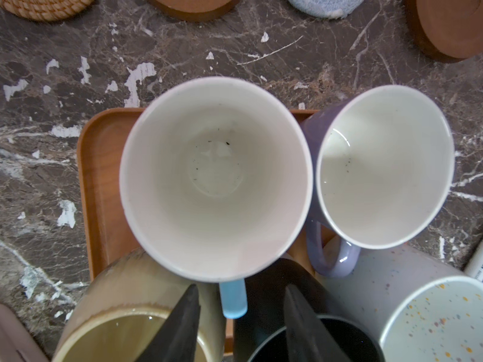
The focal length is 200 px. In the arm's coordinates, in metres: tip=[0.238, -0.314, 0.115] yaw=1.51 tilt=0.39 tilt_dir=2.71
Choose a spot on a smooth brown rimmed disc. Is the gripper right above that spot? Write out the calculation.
Smooth brown rimmed disc: pixel (196, 11)
Where the gripper would land: (235, 283)
Gap right in the image ≈ -0.019 m
Gap up in the image ≈ 0.171 m
Image right, in the arm's axes = (cos(yaw), sin(yaw)) = (cos(1.51), sin(1.51)) = (0.061, 0.998)
Image up, in the arm's axes = (-sin(yaw), cos(yaw)) = (-0.998, 0.061)
Move = gap right × image right + gap up × image up = -0.019 × (0.061, 0.998) + 0.171 × (-0.998, 0.061) = (-0.172, -0.009) m
Goal = tip + move = (0.238, -0.314) + (-0.172, -0.009) = (0.066, -0.323) m
Distance to move = √((-0.172)² + (-0.009)²) = 0.172 m
Lined up (within 0.02 m)? 0.172 ≥ 0.02, so no
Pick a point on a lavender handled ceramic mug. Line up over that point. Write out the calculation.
Lavender handled ceramic mug: pixel (379, 140)
Where the gripper would land: (235, 283)
Gap right in the image ≈ 0.111 m
Gap up in the image ≈ 0.073 m
Image right, in the arm's axes = (cos(yaw), sin(yaw)) = (cos(1.51), sin(1.51)) = (0.061, 0.998)
Image up, in the arm's axes = (-sin(yaw), cos(yaw)) = (-0.998, 0.061)
Move = gap right × image right + gap up × image up = 0.111 × (0.061, 0.998) + 0.073 × (-0.998, 0.061) = (-0.066, 0.115) m
Goal = tip + move = (0.238, -0.314) + (-0.066, 0.115) = (0.172, -0.199) m
Distance to move = √((-0.066)² + 0.115²) = 0.133 m
Lined up already (within 0.02 m)? 0.133 ≥ 0.02, so no
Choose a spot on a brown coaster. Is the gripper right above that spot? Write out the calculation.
Brown coaster: pixel (456, 28)
Where the gripper would land: (235, 283)
Gap right in the image ≈ 0.226 m
Gap up in the image ≈ 0.178 m
Image right, in the arm's axes = (cos(yaw), sin(yaw)) = (cos(1.51), sin(1.51)) = (0.061, 0.998)
Image up, in the arm's axes = (-sin(yaw), cos(yaw)) = (-0.998, 0.061)
Move = gap right × image right + gap up × image up = 0.226 × (0.061, 0.998) + 0.178 × (-0.998, 0.061) = (-0.164, 0.236) m
Goal = tip + move = (0.238, -0.314) + (-0.164, 0.236) = (0.074, -0.078) m
Distance to move = √((-0.164)² + 0.236²) = 0.287 m
Lined up (within 0.02 m)? 0.287 ≥ 0.02, so no
